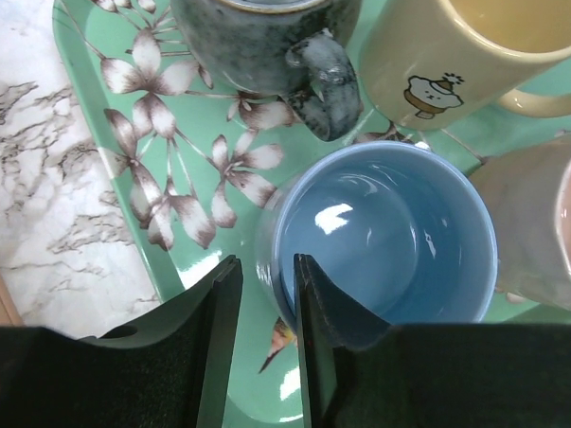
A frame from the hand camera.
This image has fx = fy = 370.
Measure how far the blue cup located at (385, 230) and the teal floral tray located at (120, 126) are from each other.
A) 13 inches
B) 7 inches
B)
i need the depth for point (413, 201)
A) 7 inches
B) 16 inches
A)
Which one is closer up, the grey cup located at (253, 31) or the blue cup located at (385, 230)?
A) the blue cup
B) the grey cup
B)
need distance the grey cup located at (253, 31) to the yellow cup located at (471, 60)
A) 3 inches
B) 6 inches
A)
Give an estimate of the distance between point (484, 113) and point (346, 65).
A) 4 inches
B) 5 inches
B)
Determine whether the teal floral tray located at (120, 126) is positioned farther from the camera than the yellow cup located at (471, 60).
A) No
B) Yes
B)
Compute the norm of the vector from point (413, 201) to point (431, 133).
3 inches
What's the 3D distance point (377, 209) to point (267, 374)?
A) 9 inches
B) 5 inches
B)
